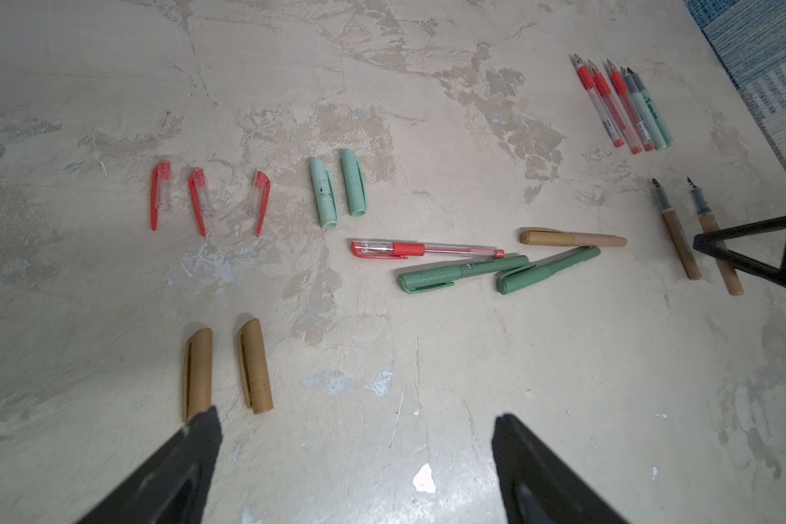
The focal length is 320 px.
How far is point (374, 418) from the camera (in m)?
0.24
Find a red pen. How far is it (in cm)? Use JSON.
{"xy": [594, 71], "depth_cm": 44.3}
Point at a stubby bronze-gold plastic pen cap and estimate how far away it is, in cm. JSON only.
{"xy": [255, 371], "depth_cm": 21.8}
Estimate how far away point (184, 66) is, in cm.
28.3
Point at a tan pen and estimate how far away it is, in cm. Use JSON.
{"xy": [556, 238], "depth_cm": 32.2}
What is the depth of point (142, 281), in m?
0.23
